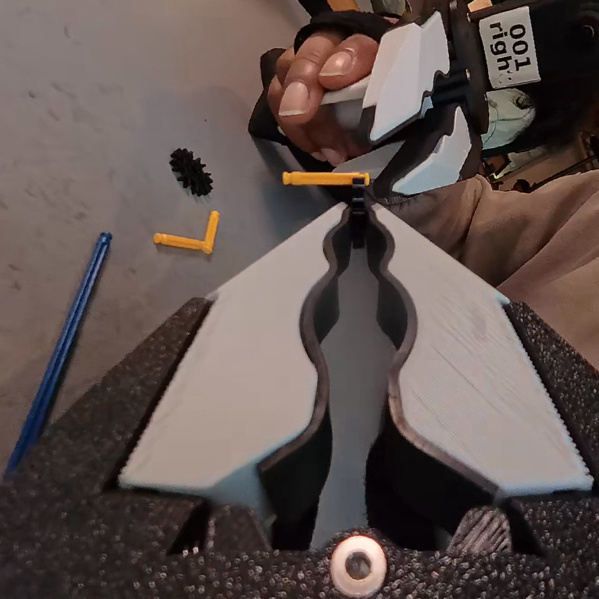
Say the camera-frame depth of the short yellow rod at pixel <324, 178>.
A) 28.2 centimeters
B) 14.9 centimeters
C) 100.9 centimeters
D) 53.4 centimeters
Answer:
B
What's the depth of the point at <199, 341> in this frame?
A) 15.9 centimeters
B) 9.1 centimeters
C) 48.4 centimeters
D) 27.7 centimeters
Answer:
B
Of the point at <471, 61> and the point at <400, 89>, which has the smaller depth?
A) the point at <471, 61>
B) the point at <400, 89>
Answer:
B
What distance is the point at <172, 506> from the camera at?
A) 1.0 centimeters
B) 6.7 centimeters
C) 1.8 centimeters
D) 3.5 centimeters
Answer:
B
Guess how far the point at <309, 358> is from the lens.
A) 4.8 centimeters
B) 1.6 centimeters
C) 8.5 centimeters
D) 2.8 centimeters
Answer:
C
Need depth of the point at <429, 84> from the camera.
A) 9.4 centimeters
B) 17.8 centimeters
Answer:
B
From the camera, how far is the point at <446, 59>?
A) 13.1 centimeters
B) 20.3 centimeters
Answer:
B
